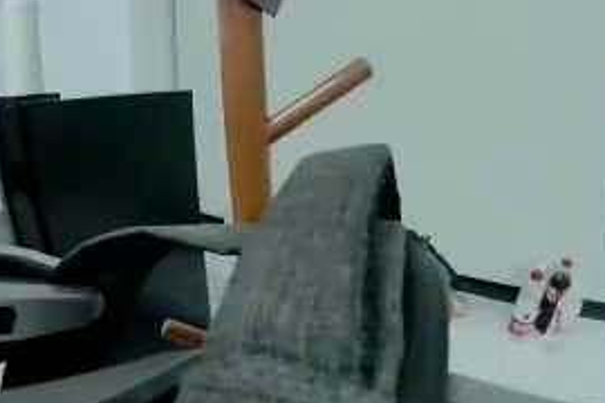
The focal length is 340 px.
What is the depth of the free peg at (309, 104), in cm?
24.9
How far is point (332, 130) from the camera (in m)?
1.063
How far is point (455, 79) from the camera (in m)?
0.831
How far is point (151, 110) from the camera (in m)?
0.600
